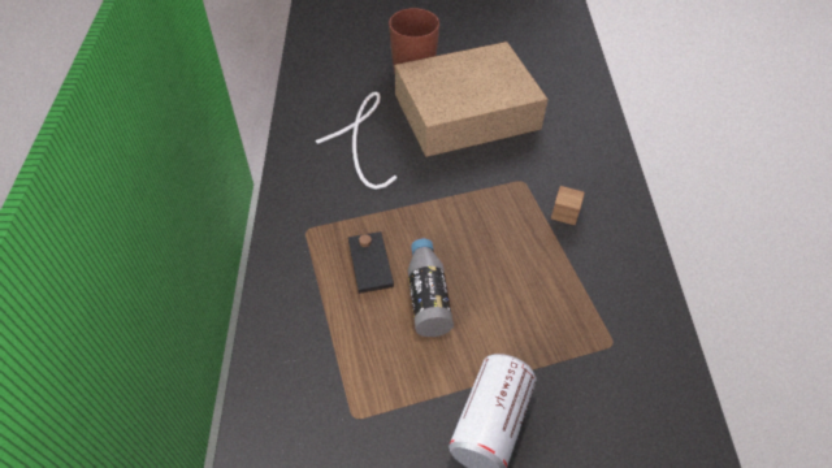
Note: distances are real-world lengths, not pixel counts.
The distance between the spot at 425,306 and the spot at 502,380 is 5.5 inches.
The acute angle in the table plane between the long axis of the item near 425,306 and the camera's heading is 7 deg.
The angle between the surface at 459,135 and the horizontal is 90 deg.
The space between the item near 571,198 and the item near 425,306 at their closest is 7.5 inches.
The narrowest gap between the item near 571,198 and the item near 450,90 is 6.0 inches.
